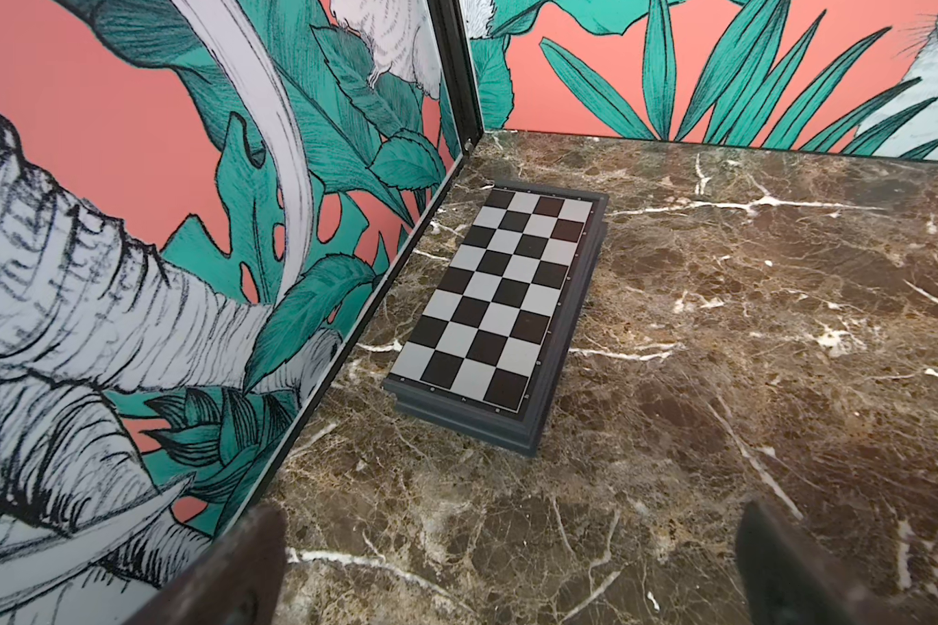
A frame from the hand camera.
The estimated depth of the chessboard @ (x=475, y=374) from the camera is 357 millimeters.
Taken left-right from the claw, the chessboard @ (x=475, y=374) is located 20 millimeters to the left.
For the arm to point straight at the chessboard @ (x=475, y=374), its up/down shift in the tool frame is 143 millimeters down.
